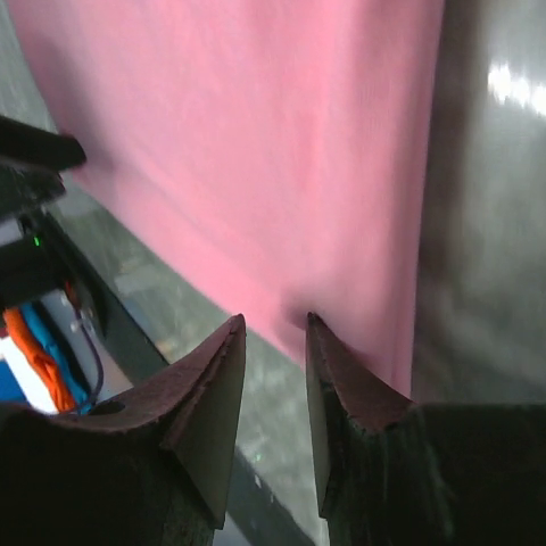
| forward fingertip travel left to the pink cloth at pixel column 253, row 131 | 3.4 centimetres |
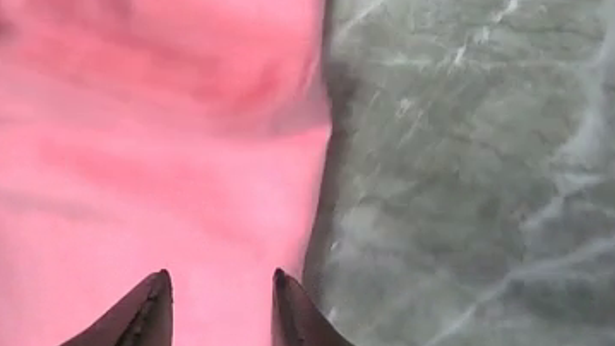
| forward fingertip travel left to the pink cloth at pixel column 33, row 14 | 8.9 centimetres |
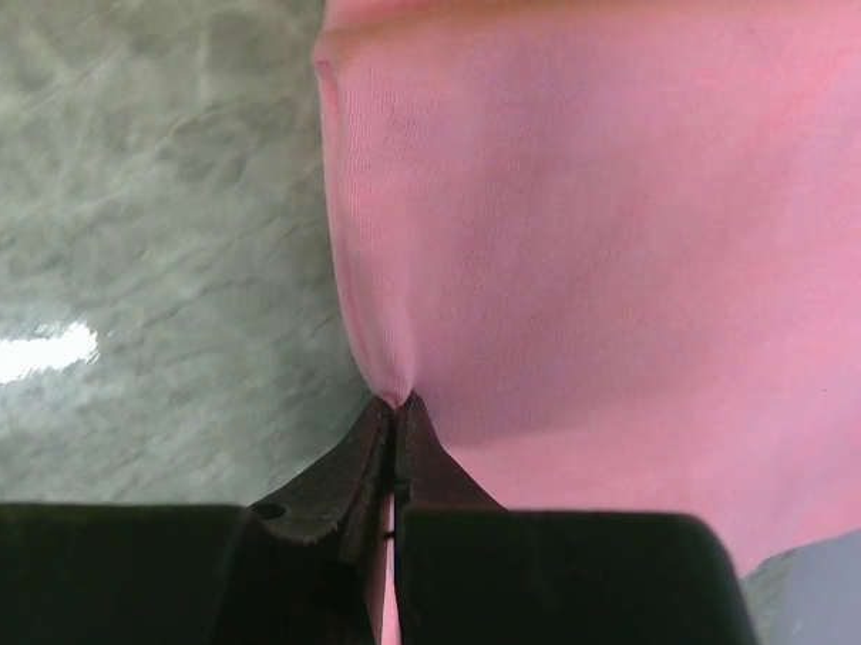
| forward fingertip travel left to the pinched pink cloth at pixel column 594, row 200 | 3.4 centimetres |
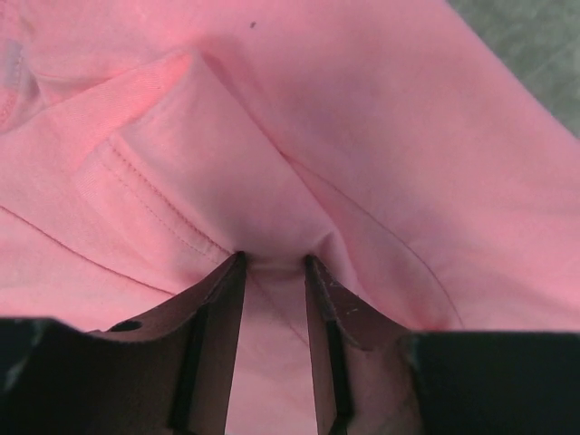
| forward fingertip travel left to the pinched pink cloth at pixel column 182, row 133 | 2.4 centimetres |
